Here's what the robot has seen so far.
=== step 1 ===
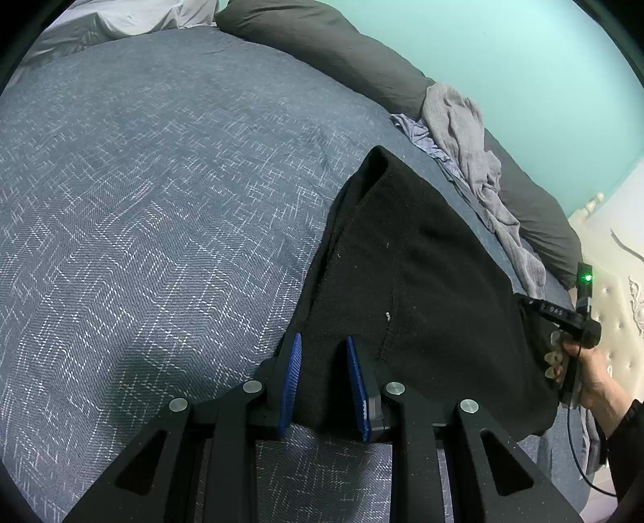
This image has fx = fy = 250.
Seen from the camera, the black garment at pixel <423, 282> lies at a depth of seventeen centimetres.
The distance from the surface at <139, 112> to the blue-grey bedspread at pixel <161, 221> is fifteen centimetres.
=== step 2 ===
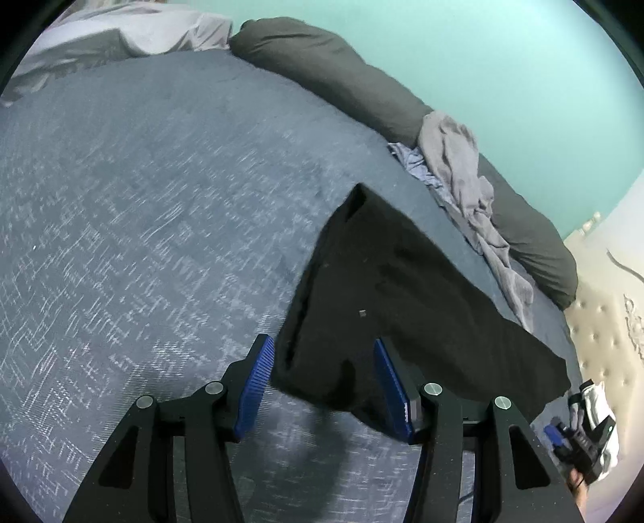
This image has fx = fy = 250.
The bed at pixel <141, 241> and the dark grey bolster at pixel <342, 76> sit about seventy-one centimetres from each other.
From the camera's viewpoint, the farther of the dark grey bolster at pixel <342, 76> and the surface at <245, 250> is the dark grey bolster at pixel <342, 76>.
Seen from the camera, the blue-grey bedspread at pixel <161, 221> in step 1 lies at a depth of eleven centimetres.
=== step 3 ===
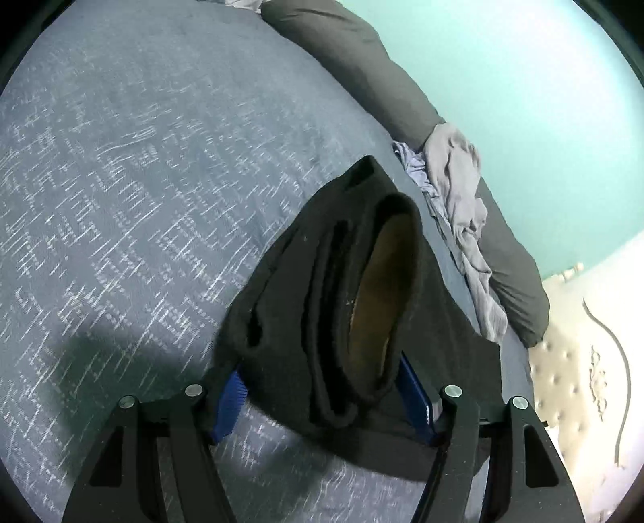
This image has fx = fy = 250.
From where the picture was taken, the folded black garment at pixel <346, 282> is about twelve centimetres away.
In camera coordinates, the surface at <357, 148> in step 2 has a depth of forty-eight centimetres.
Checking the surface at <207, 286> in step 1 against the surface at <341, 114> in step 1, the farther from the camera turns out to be the surface at <341, 114> in step 1.
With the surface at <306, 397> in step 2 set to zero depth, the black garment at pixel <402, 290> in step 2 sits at seven centimetres.
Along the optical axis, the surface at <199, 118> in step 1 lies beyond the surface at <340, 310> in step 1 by five centimetres.
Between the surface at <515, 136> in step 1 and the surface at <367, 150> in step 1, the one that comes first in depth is the surface at <367, 150> in step 1.
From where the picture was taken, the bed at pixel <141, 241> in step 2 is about fourteen centimetres away.
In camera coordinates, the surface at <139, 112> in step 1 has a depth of fifteen centimetres.
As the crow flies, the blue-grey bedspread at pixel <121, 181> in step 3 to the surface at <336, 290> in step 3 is thirteen centimetres.
